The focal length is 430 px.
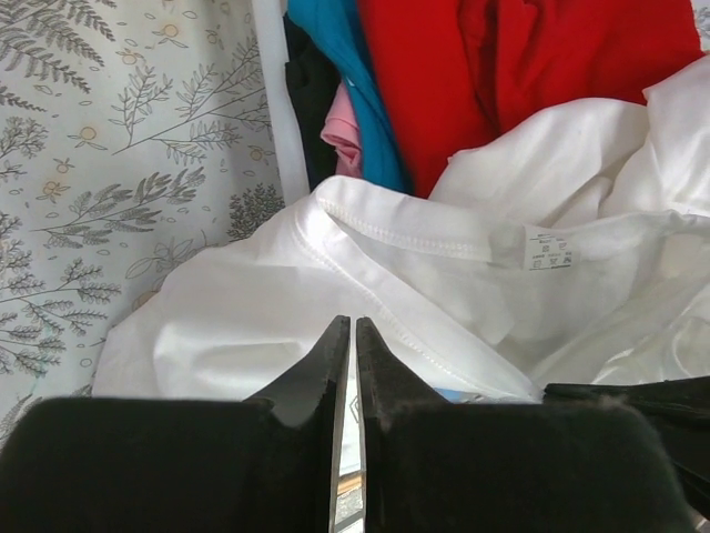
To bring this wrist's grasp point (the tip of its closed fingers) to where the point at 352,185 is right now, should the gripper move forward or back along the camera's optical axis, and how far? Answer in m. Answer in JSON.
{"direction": "forward", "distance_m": 0.042}

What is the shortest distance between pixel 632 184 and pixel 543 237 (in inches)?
2.78

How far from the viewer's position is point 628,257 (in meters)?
0.199

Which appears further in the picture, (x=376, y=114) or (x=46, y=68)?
(x=46, y=68)

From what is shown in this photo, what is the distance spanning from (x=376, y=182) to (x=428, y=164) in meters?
0.026

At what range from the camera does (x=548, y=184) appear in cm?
20.4

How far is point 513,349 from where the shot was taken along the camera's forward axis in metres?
0.201

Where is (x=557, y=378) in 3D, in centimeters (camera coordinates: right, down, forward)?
(9.5, 5.0, 20.3)

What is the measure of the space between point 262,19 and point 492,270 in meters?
0.163

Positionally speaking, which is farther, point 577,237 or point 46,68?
point 46,68

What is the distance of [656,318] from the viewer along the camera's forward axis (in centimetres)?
19.7

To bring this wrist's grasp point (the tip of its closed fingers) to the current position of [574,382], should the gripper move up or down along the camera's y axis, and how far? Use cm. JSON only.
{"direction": "down", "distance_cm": 3.3}

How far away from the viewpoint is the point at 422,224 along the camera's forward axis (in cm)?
18.6

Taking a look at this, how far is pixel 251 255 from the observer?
8.69 inches

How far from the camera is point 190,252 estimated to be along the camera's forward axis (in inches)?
11.94

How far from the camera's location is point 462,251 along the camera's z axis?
0.186 m

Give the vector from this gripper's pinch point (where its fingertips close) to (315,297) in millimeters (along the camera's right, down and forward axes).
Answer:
(-17, -7, 60)

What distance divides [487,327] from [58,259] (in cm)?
26.8

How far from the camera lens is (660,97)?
216mm

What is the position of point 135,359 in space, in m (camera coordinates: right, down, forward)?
(-0.140, 0.055, 0.270)

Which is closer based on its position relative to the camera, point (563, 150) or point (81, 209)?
point (563, 150)

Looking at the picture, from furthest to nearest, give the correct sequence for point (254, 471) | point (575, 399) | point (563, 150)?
point (563, 150) > point (575, 399) > point (254, 471)

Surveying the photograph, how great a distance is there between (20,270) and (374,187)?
0.780 feet

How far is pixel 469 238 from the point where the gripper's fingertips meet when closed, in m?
0.071

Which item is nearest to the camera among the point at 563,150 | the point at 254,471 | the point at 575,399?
the point at 254,471

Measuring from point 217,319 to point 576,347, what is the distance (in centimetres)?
18.0

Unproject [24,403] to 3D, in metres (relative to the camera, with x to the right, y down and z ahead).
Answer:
(-0.216, 0.085, 0.277)
